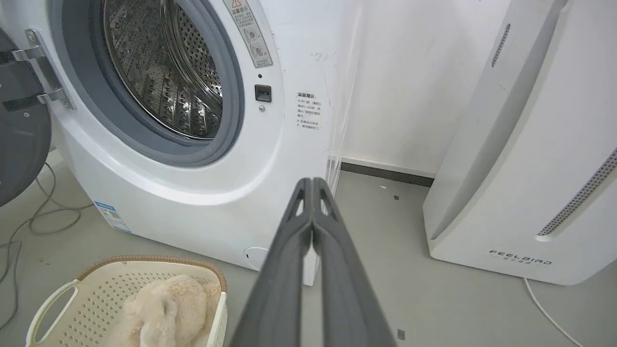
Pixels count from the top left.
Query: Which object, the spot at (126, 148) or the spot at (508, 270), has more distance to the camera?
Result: spot at (508, 270)
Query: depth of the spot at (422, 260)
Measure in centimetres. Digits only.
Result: 66.6
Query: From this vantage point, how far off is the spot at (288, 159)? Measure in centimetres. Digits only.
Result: 34.9
